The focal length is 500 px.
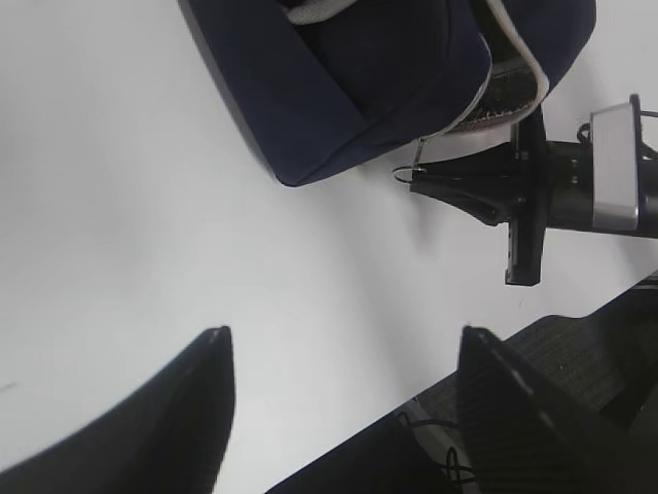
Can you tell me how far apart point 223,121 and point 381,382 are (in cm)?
25.3

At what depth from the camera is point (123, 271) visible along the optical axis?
0.366m

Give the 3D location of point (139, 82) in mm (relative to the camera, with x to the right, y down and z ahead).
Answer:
(-141, -109, 378)

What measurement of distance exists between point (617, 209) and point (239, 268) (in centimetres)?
26.1

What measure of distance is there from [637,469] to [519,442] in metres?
0.021

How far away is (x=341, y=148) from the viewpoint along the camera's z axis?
333mm

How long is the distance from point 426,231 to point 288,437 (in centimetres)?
21.1

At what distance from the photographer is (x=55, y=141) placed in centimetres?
35.6

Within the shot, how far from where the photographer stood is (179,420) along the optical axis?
8.5cm

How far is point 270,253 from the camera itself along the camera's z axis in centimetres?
40.6

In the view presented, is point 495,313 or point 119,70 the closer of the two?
point 119,70

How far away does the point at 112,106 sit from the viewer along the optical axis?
37.1cm

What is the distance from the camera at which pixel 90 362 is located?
35.4 centimetres

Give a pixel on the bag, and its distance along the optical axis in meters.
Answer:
[350,93], 0.299 meters

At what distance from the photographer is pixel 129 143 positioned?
1.224 feet

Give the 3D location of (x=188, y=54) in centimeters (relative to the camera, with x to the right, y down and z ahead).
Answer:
(-10.9, -13.6, 39.3)

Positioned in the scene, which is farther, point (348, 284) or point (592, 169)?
point (348, 284)

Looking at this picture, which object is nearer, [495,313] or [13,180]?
[13,180]
